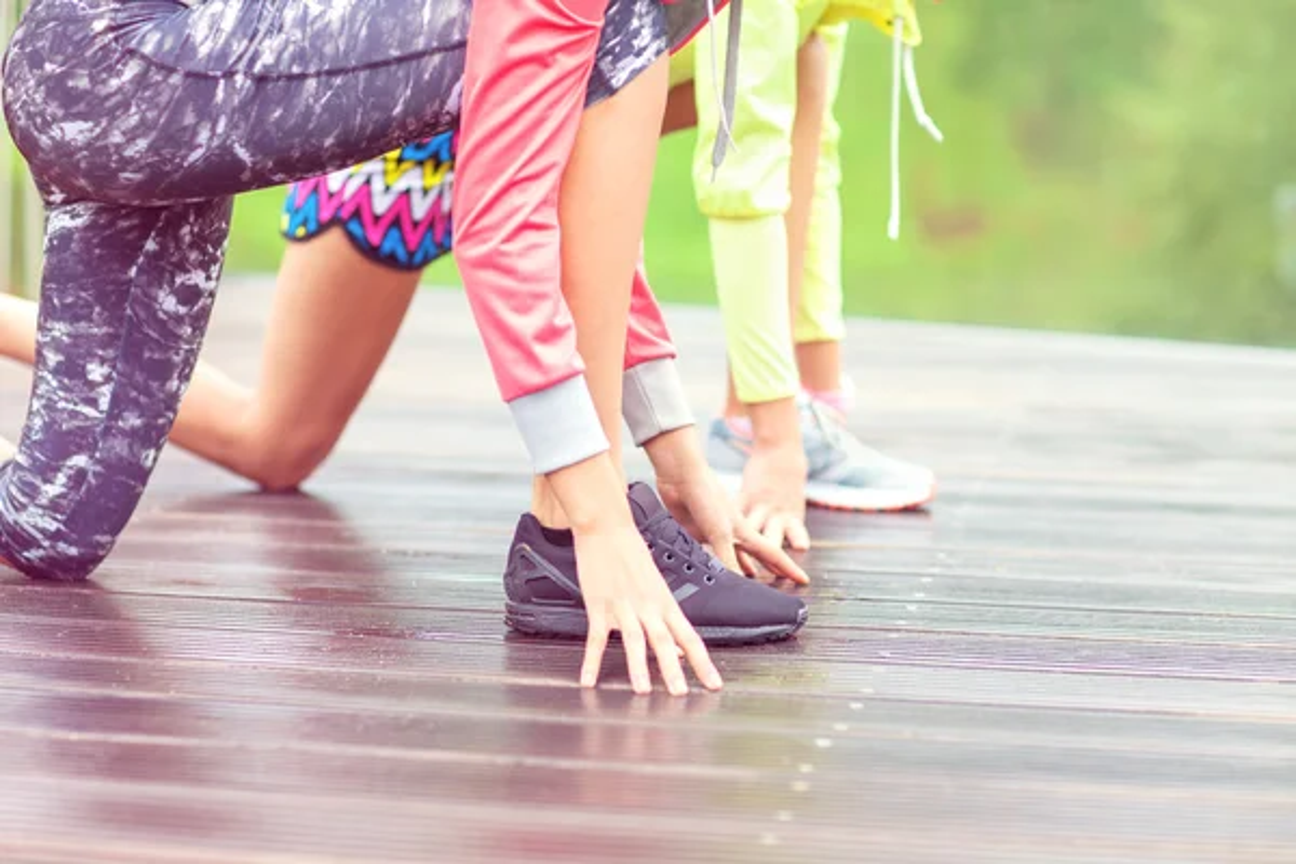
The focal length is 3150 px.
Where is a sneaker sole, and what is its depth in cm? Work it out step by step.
Location: (582, 627)
Edge pixels: (504, 618), (804, 625)
Span in pixels = √((804 − 504)² + (625 − 618)²) = 300 px
Physical span ≈ 23.4 cm
Distance from the camera = focal length × physical span / span in pixels = 3150 × 23.4 / 300 = 245.7 cm
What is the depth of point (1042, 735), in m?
2.214
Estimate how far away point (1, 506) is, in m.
2.648
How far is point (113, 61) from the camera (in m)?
2.427
